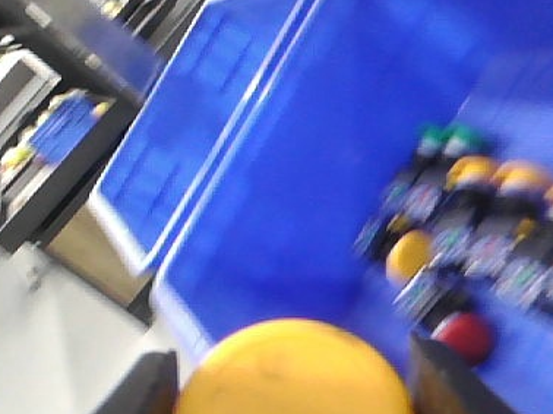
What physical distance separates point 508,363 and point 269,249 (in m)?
0.232

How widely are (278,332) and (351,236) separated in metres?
0.495

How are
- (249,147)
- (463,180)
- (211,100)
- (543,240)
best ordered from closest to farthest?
(543,240)
(463,180)
(249,147)
(211,100)

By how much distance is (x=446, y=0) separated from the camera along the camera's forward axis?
0.554 m

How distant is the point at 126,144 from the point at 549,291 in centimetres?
66.5

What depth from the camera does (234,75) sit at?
3.149ft

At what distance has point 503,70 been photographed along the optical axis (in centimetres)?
55.1

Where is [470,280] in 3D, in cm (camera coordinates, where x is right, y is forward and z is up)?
(12.7, 47.0, -4.8)

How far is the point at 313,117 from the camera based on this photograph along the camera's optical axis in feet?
1.917

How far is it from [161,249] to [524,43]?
33.1 centimetres

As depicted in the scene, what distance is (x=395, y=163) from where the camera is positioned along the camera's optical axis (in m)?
0.600

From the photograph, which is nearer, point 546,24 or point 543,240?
point 543,240

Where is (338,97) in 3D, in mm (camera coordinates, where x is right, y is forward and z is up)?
(51, 585, 90)

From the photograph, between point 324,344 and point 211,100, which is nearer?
point 324,344

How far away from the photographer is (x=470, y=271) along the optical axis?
0.456m

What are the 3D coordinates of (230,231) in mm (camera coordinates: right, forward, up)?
(-37, 583, -20)

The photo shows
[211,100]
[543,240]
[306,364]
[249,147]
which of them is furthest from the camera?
[211,100]

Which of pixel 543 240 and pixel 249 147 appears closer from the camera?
pixel 543 240

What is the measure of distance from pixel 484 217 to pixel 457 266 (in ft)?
0.123

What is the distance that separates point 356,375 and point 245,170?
0.474 m

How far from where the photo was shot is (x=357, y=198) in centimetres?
59.8

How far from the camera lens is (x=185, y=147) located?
37.81 inches

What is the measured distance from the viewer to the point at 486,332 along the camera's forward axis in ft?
1.444
